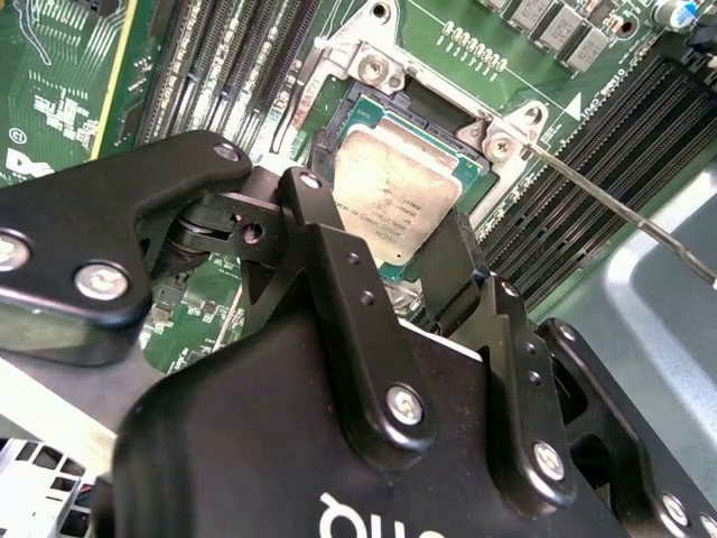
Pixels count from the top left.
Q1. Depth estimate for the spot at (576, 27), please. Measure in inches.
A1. 4.7

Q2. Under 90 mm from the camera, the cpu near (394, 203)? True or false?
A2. False.

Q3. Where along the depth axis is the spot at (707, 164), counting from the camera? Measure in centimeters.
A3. 14.9

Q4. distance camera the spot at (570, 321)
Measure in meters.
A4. 0.175

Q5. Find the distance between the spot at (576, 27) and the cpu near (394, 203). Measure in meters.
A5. 0.070

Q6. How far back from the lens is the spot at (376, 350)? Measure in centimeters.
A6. 7.4

